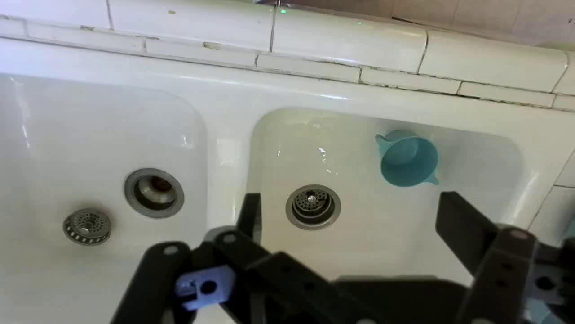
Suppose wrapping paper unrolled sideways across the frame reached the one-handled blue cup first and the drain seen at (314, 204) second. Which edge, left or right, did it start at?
Right.
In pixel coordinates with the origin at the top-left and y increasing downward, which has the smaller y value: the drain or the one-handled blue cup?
The one-handled blue cup.
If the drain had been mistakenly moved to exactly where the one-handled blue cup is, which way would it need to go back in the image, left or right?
Left.
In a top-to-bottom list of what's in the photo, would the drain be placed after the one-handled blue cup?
Yes.
